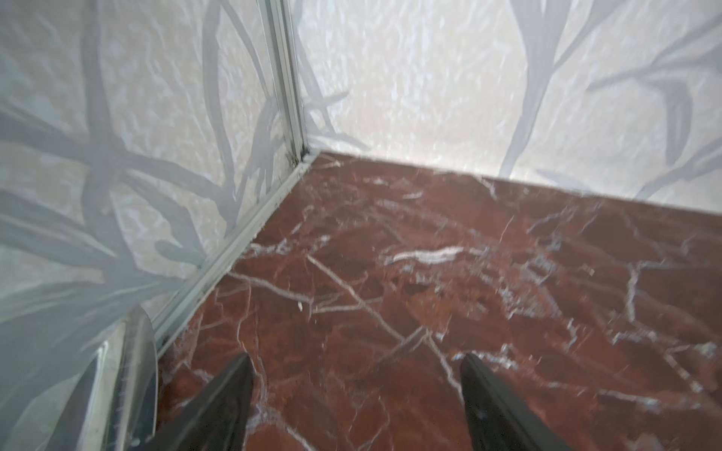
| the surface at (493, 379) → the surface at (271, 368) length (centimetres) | 19.8 |
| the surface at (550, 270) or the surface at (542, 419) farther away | surface at (550, 270) |
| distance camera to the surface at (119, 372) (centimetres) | 19.9 |
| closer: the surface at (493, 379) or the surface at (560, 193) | surface at (493, 379) |
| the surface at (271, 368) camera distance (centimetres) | 21.8 |
